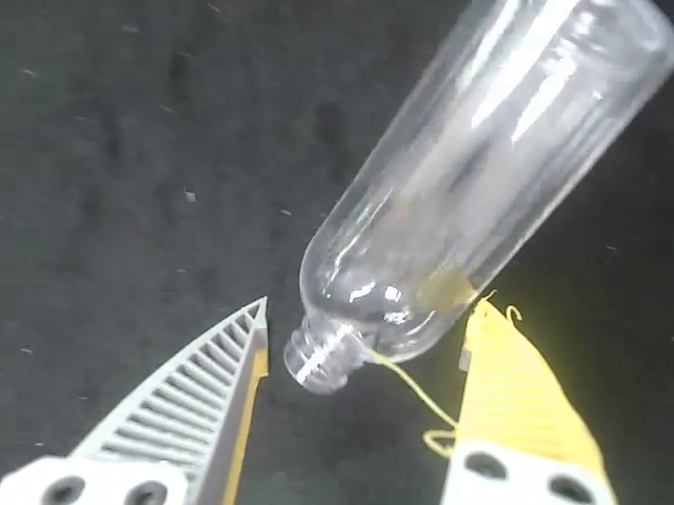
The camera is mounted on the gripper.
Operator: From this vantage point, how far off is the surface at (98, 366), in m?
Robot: Estimated at 0.181 m.
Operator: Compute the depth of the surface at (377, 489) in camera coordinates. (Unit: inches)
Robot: I'd say 6.4 in.
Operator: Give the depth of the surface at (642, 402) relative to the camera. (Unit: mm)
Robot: 137 mm, roughly.
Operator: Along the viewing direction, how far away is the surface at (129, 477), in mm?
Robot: About 71 mm from the camera.
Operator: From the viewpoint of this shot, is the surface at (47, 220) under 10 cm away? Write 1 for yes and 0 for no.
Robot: 0
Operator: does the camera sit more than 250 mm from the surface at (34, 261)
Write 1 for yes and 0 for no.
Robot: 0
